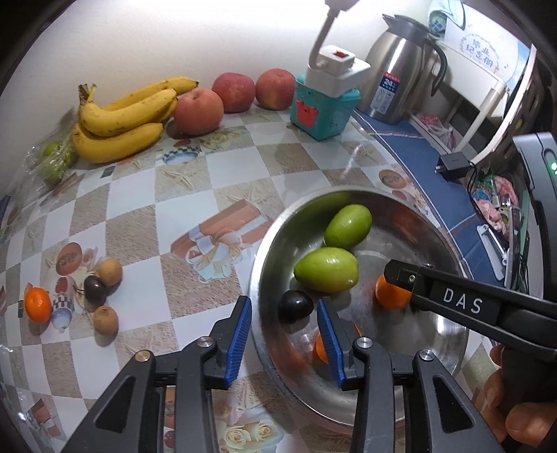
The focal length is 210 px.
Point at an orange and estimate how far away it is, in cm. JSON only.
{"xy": [393, 298], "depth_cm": 17.0}
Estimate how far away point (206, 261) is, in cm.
18.4
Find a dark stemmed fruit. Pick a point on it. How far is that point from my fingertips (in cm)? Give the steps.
Where the fingertips would meet: pixel (281, 301), depth ≈ 13.1 cm
Dark stemmed fruit: pixel (295, 304), depth ≈ 16.1 cm
Forward = object depth − fingertip depth = 16.1 − 13.1 = 3.0 cm
Right of the fingertips ≈ 1.0 cm
Down from the fingertips ≈ 1.1 cm
Straight-line distance = √(forward² + right² + down²) = √(3.0² + 1.0² + 1.1²) = 3.3 cm
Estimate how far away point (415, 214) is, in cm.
21.0
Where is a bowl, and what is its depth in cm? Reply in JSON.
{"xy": [401, 233], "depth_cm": 22.5}
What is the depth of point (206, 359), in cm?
7.0
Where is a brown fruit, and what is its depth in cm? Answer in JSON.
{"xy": [109, 271], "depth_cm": 14.2}
